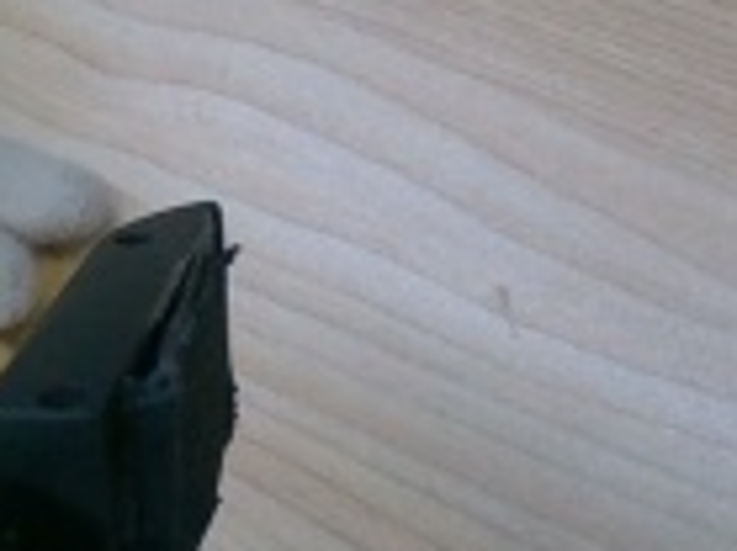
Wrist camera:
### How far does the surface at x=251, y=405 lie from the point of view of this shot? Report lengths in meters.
0.194 meters

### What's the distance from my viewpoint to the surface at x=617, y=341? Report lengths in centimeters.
18.9 centimeters

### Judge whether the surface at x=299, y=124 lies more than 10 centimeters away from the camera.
yes

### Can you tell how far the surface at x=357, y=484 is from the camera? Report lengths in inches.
7.3 inches

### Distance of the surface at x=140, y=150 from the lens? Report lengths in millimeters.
222 millimeters

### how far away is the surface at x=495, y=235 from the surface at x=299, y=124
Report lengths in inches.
1.8 inches

